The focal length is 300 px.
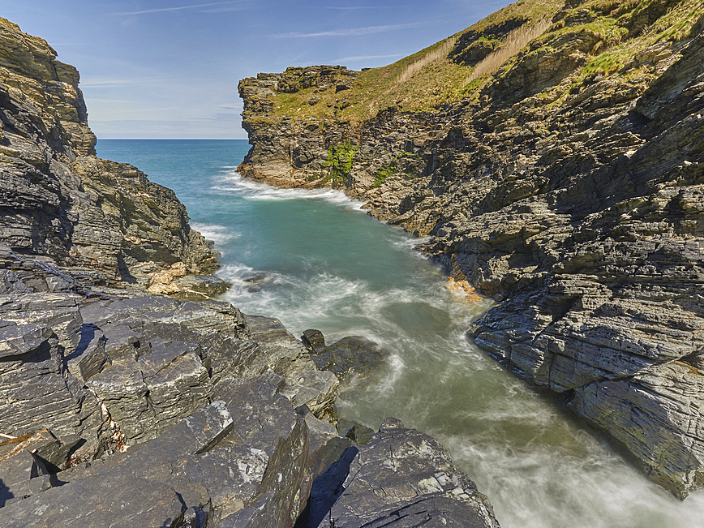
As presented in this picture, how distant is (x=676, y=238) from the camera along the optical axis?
41.8 ft

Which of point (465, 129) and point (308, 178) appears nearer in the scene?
point (465, 129)

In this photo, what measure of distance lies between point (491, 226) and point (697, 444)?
54.9ft

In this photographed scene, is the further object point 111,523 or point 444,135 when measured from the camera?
point 444,135

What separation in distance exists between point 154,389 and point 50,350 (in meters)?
2.76

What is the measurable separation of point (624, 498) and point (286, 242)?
35.1m

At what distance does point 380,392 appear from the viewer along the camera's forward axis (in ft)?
49.6

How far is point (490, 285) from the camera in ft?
74.4

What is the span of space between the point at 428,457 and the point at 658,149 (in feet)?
64.7

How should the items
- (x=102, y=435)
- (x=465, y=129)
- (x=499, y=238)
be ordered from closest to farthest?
(x=102, y=435) < (x=499, y=238) < (x=465, y=129)

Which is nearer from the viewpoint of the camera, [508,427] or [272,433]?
[272,433]

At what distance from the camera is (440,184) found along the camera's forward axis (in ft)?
139

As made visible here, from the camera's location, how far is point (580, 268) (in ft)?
51.6

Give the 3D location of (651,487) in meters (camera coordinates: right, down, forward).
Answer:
(10.42, 7.80, 10.72)

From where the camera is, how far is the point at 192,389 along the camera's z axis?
9272 millimetres

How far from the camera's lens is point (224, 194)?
67.7 m

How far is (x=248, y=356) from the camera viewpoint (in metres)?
12.1

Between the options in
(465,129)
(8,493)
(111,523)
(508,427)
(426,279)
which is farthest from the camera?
(465,129)

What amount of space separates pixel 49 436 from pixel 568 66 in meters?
45.8

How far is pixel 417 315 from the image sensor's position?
22.1 meters

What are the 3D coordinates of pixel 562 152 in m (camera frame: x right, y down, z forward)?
(16.26, -8.63, 23.68)

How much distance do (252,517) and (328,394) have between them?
277 inches

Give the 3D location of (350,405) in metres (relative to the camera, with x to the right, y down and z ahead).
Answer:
(-0.09, 6.67, 14.17)
